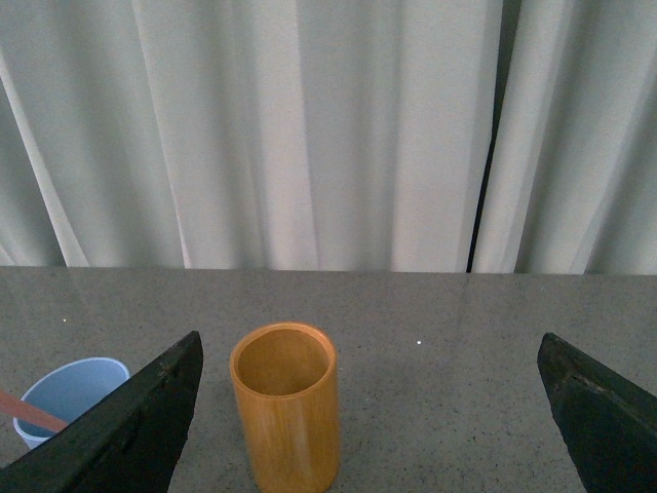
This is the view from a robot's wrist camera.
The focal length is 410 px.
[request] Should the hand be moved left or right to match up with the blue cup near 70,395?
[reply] left
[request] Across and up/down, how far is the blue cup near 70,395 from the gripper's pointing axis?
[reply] left by 8.7 in / down by 7.9 in
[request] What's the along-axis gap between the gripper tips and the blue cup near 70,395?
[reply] 6.0 in
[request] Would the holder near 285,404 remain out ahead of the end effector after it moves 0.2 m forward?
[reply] no
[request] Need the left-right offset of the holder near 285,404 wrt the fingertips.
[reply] left by 1.5 in
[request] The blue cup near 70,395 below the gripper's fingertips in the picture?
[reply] yes
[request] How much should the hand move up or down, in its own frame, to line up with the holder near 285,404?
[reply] down by 6.1 in
